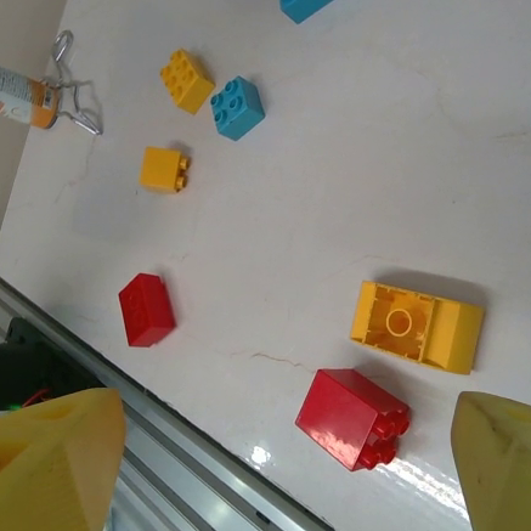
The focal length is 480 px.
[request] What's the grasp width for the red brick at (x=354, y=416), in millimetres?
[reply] Just about 50 mm.
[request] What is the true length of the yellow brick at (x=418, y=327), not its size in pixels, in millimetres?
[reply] Maybe 59 mm.
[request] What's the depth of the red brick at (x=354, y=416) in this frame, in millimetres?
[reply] It's about 220 mm away.
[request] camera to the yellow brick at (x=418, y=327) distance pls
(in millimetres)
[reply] Close to 223 mm.
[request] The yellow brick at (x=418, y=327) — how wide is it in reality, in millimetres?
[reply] Roughly 31 mm.
